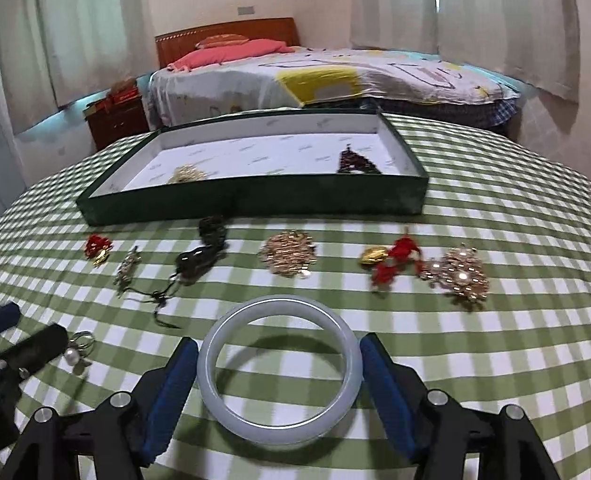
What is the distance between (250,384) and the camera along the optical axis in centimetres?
12.4

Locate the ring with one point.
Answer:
(77, 353)

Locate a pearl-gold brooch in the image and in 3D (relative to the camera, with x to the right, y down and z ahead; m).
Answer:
(458, 275), at (0.099, 0.019, 0.154)

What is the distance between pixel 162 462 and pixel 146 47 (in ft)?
8.552

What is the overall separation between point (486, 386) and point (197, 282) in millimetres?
183

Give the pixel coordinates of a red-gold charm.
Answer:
[97, 247]

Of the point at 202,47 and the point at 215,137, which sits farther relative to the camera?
the point at 202,47

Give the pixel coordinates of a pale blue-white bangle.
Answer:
(277,431)

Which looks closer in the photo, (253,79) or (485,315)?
(485,315)

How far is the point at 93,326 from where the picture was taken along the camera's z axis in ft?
0.502

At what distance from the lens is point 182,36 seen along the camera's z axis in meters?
1.891

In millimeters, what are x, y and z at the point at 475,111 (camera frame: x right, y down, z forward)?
(753, -557, 951)

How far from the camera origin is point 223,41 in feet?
6.031

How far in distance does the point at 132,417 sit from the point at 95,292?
160mm

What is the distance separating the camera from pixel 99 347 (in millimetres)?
140

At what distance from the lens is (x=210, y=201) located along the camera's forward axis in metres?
0.227

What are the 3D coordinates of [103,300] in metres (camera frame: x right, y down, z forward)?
(-0.138, 0.040, 0.171)

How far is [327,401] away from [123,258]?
0.622 feet

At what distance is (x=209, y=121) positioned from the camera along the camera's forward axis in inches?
15.13

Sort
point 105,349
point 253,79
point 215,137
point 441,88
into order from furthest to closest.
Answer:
point 441,88 > point 253,79 > point 215,137 > point 105,349

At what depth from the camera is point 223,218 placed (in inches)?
9.28
